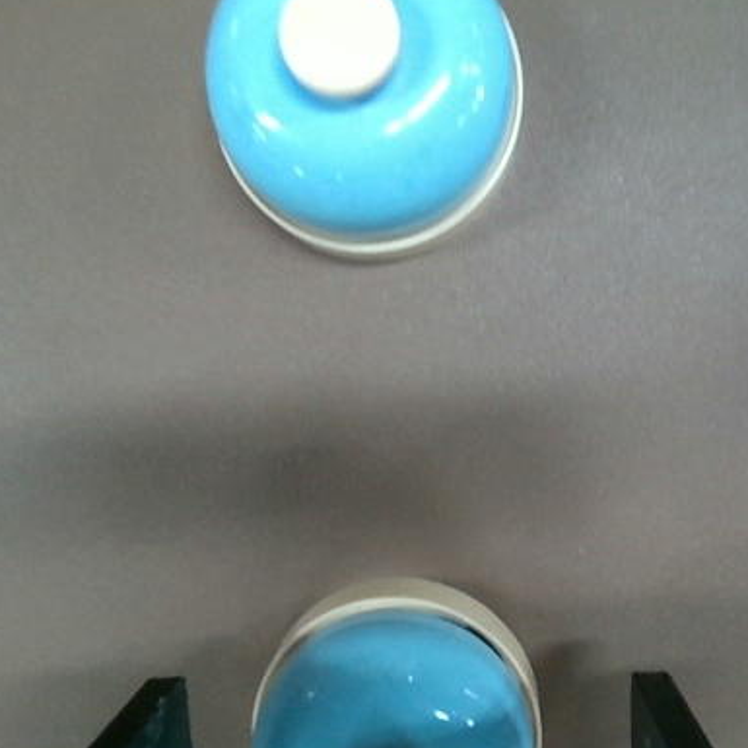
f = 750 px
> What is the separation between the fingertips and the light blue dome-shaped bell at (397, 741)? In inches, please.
around 0.9 inches
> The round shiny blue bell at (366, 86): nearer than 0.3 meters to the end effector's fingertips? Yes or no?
yes
